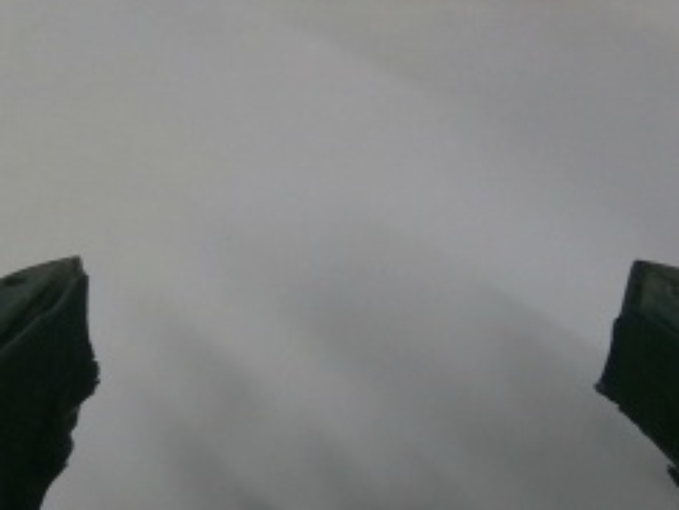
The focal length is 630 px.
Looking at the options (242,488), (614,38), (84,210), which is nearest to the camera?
(242,488)

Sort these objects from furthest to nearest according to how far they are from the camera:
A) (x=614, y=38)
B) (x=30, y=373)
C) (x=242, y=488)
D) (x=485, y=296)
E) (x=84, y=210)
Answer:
(x=614, y=38), (x=84, y=210), (x=485, y=296), (x=242, y=488), (x=30, y=373)

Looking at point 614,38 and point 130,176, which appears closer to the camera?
point 130,176

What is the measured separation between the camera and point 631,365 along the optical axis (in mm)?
90

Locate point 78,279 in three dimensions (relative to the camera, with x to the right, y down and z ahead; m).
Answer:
(-0.036, 0.003, 0.083)

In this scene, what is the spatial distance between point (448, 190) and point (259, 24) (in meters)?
0.108

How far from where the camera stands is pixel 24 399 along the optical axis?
6.9 cm

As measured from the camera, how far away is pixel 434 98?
0.675 ft

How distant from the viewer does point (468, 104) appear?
0.668 ft

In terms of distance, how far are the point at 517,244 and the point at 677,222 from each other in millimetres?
43

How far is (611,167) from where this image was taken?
18.5 cm

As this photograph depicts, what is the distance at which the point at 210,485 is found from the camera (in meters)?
0.131

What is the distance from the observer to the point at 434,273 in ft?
0.537

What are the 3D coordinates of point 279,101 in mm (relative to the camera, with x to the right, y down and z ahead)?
(-20, -51, 208)

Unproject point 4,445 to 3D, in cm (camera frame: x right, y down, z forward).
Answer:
(-3.7, 2.1, 6.5)

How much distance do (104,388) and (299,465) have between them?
0.051 m

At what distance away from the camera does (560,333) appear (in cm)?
15.2

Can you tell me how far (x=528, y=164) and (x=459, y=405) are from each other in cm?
8.0

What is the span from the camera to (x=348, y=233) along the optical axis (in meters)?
0.172

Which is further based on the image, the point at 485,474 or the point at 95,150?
the point at 95,150

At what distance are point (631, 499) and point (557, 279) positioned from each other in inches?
2.13

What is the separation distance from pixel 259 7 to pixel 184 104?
61 mm
